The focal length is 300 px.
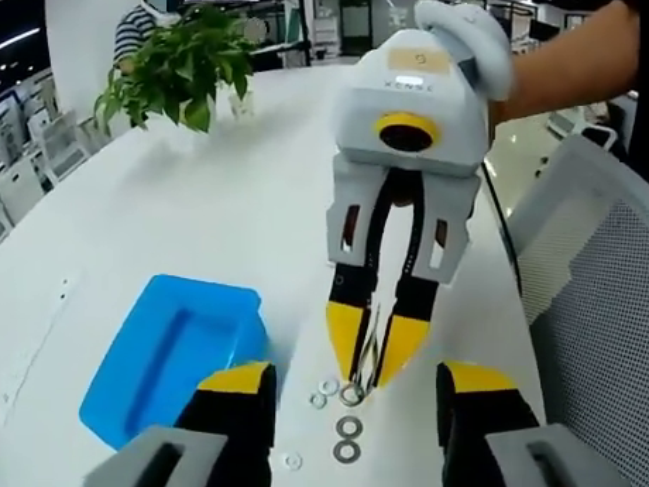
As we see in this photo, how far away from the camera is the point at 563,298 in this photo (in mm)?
232

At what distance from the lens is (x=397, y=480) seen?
6.11 inches

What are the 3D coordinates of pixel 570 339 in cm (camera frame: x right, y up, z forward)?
(23.1, -9.6, 20.1)

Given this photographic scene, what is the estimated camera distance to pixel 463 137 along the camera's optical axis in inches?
4.27

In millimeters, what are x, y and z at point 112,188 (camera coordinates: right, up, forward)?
(-502, 120, 561)

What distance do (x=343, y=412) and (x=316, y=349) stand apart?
0.208 feet

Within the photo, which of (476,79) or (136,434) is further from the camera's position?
(136,434)

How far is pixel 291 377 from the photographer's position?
23.1cm

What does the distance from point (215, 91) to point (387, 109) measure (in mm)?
564

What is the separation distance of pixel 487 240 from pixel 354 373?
257 millimetres

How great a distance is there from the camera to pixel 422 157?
0.135 m

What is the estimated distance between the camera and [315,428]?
0.640 feet

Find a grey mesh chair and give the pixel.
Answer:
(645,331)

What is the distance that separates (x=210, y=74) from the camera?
49.5cm

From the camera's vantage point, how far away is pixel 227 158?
1.883ft

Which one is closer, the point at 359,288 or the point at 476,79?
the point at 476,79

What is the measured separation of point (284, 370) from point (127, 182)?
587 mm

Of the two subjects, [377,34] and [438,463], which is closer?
[438,463]
